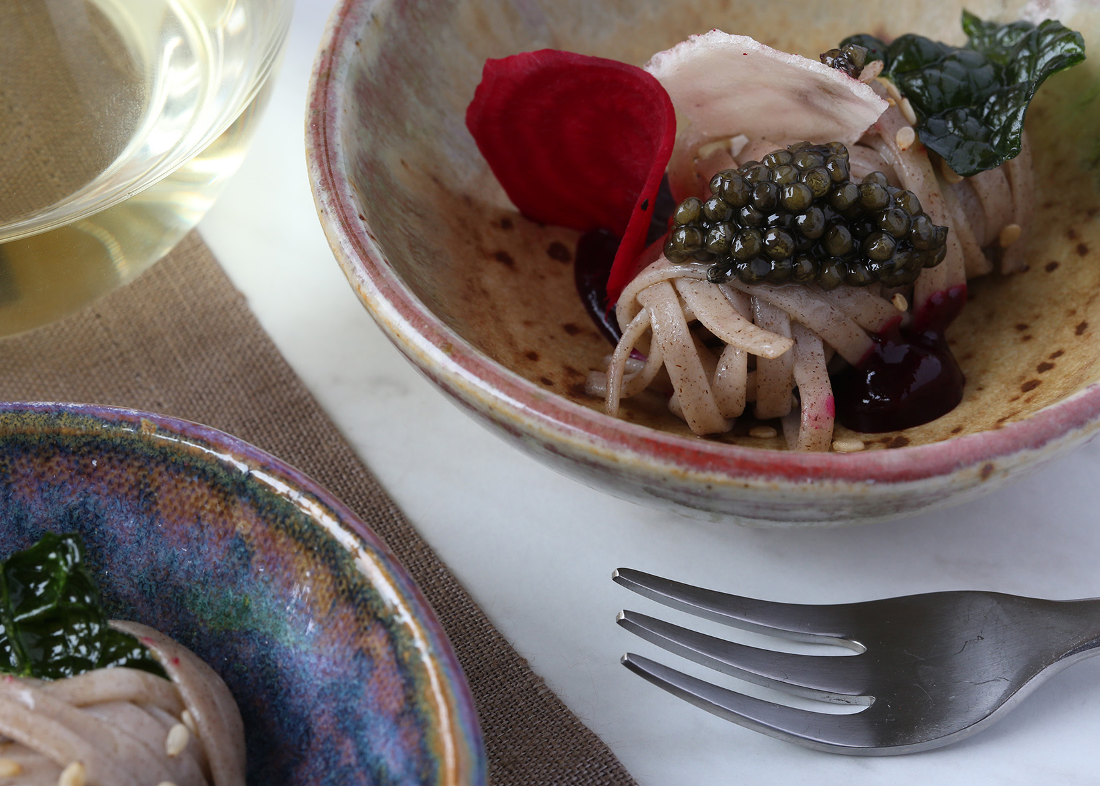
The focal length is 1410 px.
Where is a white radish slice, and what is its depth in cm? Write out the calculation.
Location: (754, 98)
Edge pixels: (670, 96), (886, 102)
Apparent size = sqrt((886 - 670)^2 + (102 - 96)^2) = 216 px
Physical size ≈ 3.6 cm
Distance = focal length * physical size / apparent size = 1410 * 3.6 / 216 = 23.5 cm
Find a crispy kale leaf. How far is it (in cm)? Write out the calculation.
Location: (976, 84)
Edge pixels: (910, 101), (1084, 57)
Apparent size = sqrt((1084 - 910)^2 + (101 - 57)^2) = 179 px
Physical size ≈ 3.0 cm
Distance = focal length * physical size / apparent size = 1410 * 3.0 / 179 = 23.6 cm
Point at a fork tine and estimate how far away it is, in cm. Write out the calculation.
Location: (758, 711)
Edge pixels: (624, 665), (877, 751)
Apparent size = sqrt((877 - 624)^2 + (751 - 665)^2) = 267 px
Physical size ≈ 3.9 cm
Distance = focal length * physical size / apparent size = 1410 * 3.9 / 267 = 20.6 cm
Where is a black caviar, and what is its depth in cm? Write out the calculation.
Location: (805, 223)
Edge pixels: (673, 216), (946, 230)
Apparent size = sqrt((946 - 673)^2 + (230 - 216)^2) = 273 px
Physical size ≈ 4.2 cm
Distance = focal length * physical size / apparent size = 1410 * 4.2 / 273 = 21.7 cm
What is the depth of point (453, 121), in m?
0.257
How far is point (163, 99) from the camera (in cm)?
25.0
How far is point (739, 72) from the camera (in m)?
0.231
